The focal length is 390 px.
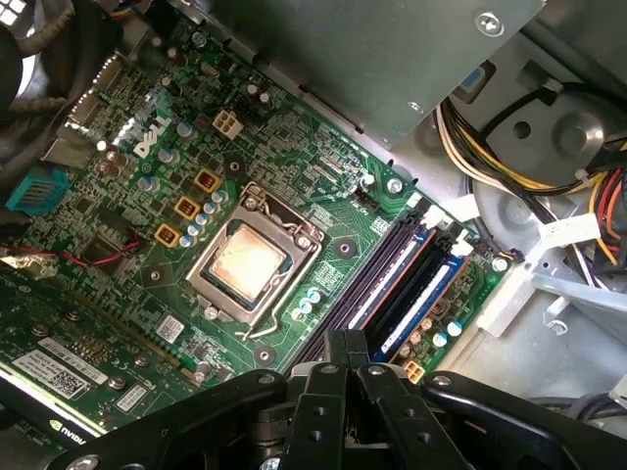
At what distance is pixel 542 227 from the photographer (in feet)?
0.64

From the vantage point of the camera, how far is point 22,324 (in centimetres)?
16.5

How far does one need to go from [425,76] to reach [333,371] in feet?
0.31

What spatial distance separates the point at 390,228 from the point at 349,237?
0.074 ft

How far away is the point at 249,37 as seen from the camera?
202 millimetres

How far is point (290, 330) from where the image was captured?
215mm

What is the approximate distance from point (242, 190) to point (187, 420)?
0.460 ft

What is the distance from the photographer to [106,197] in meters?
0.21

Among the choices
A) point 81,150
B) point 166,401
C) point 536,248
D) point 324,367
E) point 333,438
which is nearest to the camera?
point 333,438

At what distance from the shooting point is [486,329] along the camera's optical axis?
0.720 feet

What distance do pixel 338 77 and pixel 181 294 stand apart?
0.14 meters

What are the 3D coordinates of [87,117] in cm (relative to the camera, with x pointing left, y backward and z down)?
(12.2, -20.6, -6.5)

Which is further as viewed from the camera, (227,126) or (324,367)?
(227,126)

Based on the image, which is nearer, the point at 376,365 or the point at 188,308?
the point at 376,365

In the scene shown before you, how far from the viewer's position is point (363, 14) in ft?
0.36

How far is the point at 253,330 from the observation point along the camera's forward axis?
21.5 centimetres

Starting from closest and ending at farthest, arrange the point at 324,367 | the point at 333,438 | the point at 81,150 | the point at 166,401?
the point at 333,438, the point at 324,367, the point at 166,401, the point at 81,150

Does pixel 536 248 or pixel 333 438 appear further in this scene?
pixel 536 248

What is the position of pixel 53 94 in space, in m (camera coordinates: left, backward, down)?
(0.102, -0.150, -0.057)

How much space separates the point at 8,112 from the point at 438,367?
23.5 cm

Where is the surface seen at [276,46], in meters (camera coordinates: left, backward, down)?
(0.018, -0.186, -0.093)

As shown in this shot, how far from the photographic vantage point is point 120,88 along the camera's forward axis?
21.0cm

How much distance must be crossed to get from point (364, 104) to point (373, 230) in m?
0.07
